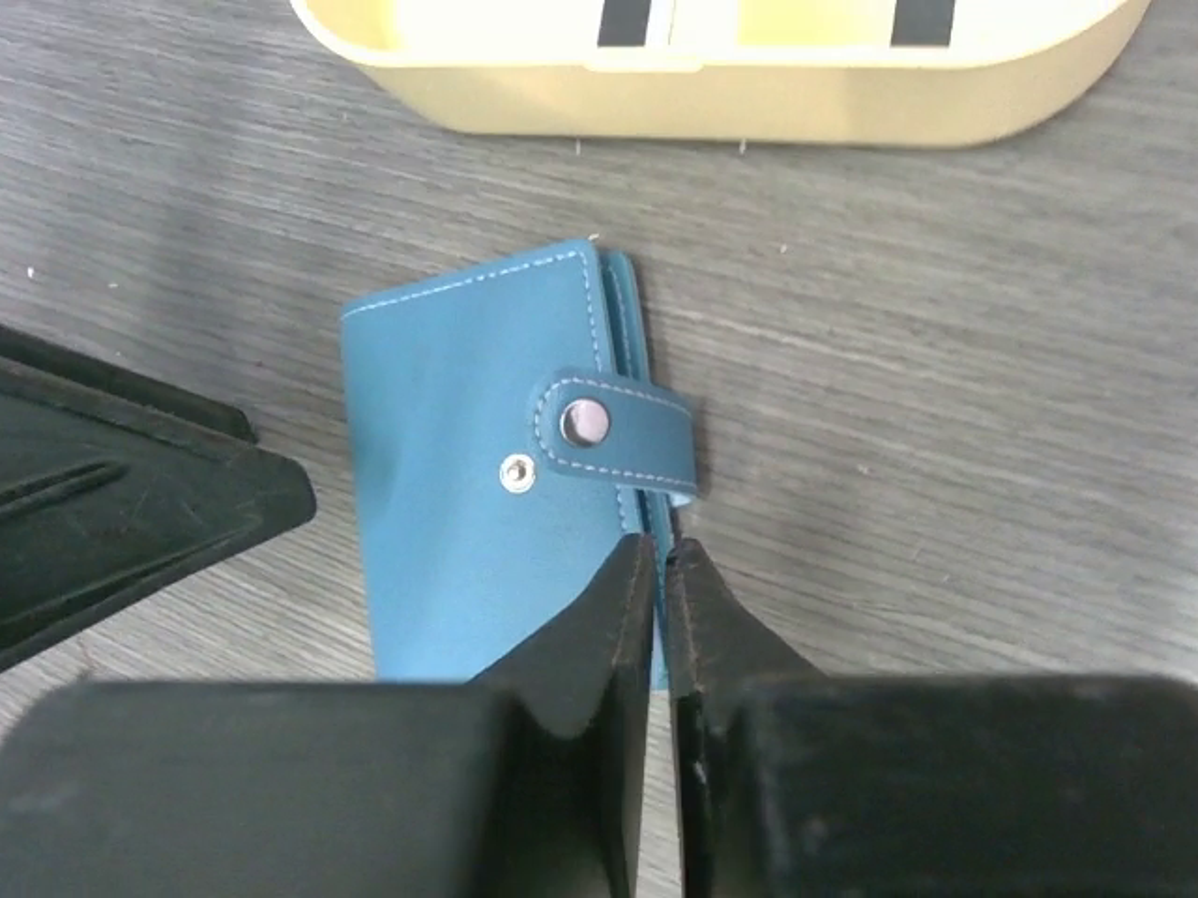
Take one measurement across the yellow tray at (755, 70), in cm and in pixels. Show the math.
Actual span: about 15.4 cm
Edges: (365, 72), (1103, 72)
Span in pixels = 1103 - 365 = 738 px
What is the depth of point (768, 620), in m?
0.184
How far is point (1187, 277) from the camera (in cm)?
16.4
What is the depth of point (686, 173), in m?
0.197
